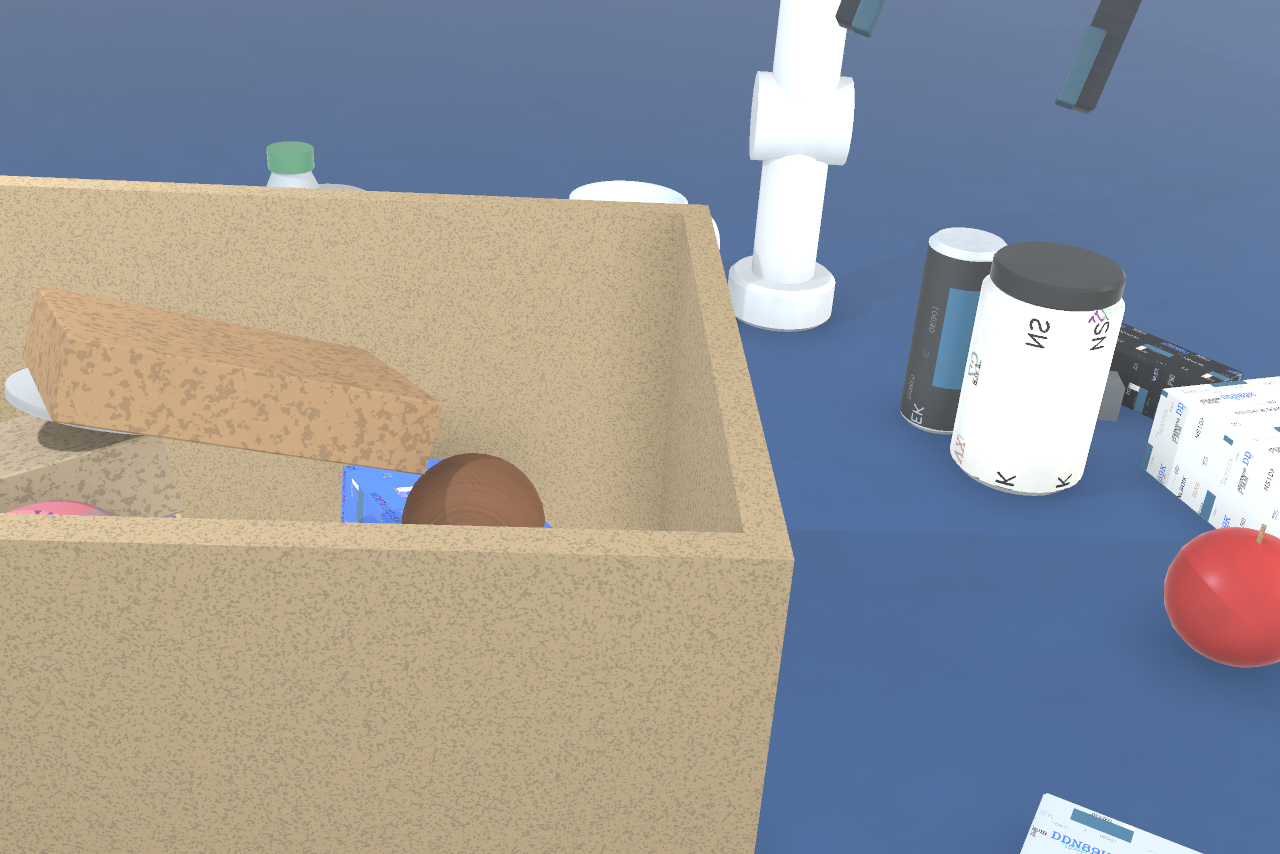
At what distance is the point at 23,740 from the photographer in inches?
15.91

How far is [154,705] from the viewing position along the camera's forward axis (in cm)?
40.0

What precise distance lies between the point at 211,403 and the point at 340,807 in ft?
0.49

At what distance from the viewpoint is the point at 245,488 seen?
0.70 meters

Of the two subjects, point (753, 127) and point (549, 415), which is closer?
point (549, 415)

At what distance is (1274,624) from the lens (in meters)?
0.67

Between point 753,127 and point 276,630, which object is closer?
point 276,630

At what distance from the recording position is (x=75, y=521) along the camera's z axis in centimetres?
37.9

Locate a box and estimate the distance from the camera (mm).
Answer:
(223,384), 473 mm

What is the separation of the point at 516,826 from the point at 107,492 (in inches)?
8.44

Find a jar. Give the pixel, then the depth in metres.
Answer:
(1037, 367), 0.802 metres

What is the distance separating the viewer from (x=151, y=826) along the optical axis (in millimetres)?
423

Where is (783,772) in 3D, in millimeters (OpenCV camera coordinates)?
(67, 161, 618)

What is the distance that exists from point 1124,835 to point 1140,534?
0.29 m

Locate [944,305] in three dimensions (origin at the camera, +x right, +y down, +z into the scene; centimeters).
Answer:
(19.9, -8.0, 87.0)

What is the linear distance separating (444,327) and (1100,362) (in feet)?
1.33

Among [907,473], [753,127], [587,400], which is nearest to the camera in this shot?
[587,400]

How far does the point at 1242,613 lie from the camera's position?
670 millimetres

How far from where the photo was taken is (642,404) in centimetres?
68.1
